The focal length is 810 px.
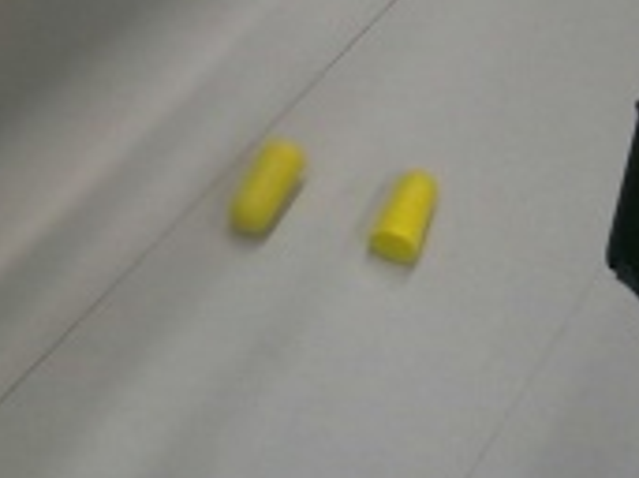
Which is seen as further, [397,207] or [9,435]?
[397,207]

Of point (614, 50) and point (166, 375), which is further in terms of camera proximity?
point (614, 50)

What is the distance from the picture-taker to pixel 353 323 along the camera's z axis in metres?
0.205

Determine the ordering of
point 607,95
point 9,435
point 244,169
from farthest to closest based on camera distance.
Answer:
point 607,95, point 244,169, point 9,435

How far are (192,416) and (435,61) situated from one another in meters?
0.128

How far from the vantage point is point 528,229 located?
0.225 meters

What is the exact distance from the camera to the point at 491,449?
19.7cm

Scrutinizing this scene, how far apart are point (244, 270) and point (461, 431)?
0.210 feet

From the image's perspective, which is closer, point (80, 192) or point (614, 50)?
point (80, 192)

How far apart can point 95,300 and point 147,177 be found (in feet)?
0.122

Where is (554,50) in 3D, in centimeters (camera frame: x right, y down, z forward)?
(7.1, -5.8, 25.5)

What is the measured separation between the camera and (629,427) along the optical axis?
0.673 feet

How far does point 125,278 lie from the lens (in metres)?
0.199

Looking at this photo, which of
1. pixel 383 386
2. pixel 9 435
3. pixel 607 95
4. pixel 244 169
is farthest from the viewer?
pixel 607 95

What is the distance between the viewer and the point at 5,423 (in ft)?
0.586

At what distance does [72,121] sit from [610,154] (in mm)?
152

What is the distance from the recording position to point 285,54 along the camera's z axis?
0.781 ft

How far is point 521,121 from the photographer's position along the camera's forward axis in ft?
0.791

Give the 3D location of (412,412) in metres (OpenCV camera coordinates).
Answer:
(0.021, 0.041, 0.197)

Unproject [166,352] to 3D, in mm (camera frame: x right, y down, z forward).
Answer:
(-37, 27, 192)

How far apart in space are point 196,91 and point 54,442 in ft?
0.339

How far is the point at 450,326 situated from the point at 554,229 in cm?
4.3

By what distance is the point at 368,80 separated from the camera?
23.9 centimetres
